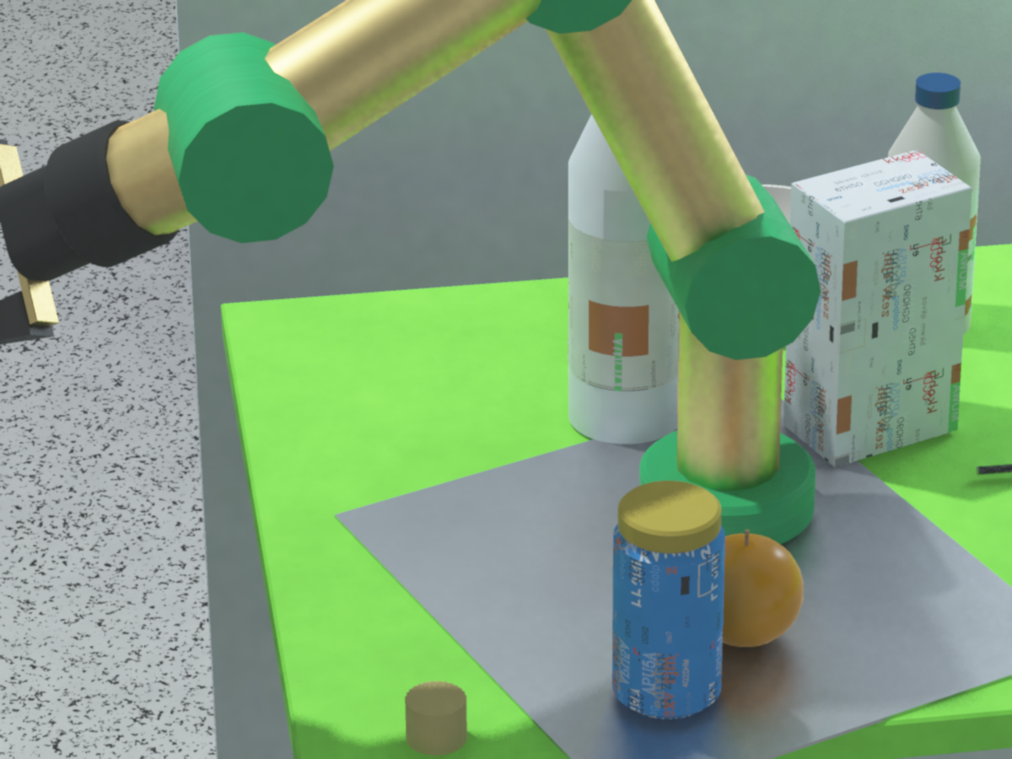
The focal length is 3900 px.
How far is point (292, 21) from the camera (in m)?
2.842
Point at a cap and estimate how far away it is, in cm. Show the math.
Location: (436, 718)
Opposite edges: (406, 718), (466, 718)
Span in the image = 466 - 406 = 60 px
Physical span ≈ 3.5 cm
Depth = focal length · physical span / span in the image = 3900 · 3.5 / 60 = 227.5 cm
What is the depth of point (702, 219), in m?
2.337
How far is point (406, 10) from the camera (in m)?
2.173
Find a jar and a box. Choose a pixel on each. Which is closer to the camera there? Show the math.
Jar: at (668, 600), depth ≈ 223.5 cm
Box: at (880, 307), depth ≈ 248.4 cm
Compare the depths: 223.5 < 248.4
Closer to the camera: jar
